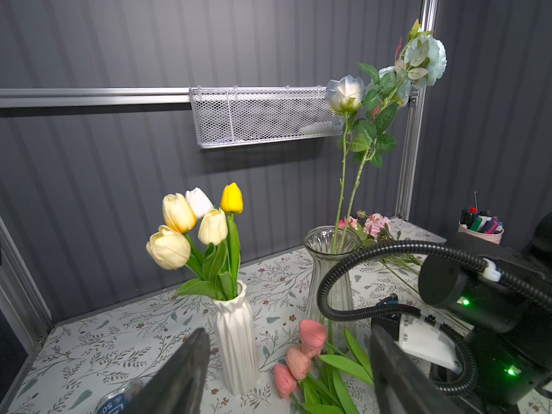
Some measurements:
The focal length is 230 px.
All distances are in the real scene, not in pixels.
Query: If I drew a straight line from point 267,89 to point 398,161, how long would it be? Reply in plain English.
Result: Estimated: 61.2 cm.
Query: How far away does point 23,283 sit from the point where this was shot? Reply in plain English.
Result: About 52.9 cm from the camera.
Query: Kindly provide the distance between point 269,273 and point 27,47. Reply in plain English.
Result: Just about 66.2 cm.
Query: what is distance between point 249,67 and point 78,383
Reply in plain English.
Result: 70.2 cm or so.
